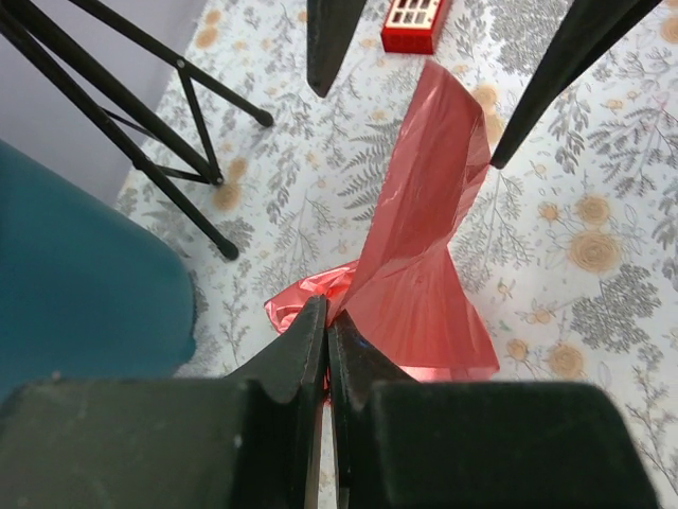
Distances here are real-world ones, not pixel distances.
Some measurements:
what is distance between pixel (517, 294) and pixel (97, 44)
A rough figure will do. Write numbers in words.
Sixty centimetres
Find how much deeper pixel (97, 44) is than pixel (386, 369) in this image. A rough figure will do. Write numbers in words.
Forty-six centimetres
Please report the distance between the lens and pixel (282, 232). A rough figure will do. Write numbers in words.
Forty-nine centimetres
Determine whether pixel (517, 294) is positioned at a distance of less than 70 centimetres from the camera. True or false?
True
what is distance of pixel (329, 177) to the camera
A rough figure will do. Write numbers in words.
Forty-nine centimetres
